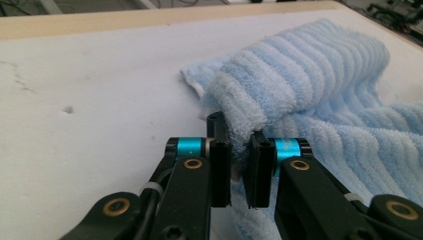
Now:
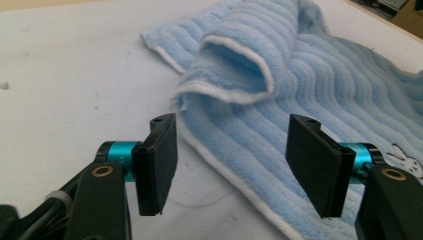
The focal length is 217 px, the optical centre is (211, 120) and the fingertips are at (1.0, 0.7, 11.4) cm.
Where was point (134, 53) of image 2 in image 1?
[175, 88]
